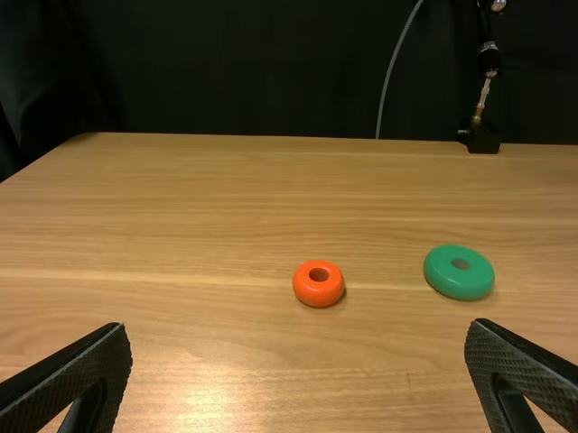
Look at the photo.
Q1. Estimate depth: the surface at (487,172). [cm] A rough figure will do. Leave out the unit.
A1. 50

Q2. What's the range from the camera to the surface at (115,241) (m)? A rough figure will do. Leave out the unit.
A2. 0.36

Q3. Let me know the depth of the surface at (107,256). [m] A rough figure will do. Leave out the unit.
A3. 0.34

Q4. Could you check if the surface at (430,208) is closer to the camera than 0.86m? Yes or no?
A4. yes

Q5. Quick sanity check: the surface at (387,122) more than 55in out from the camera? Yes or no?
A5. no

